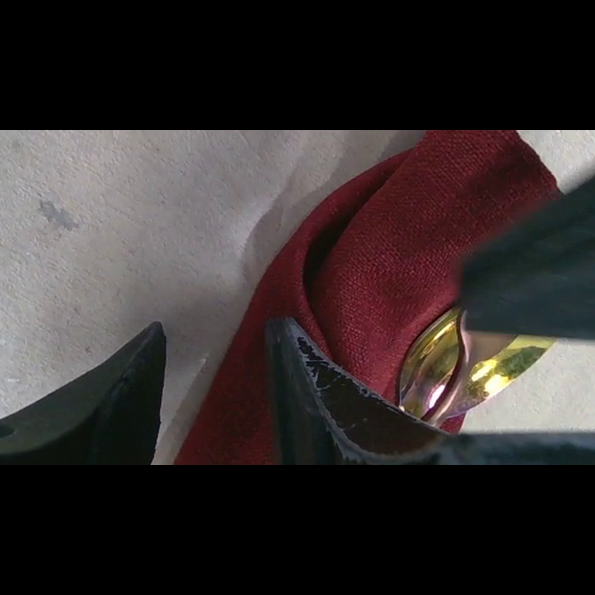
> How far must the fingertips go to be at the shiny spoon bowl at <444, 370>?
Roughly 7.3 centimetres.
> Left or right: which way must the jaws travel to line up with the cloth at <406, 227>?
My answer: right.
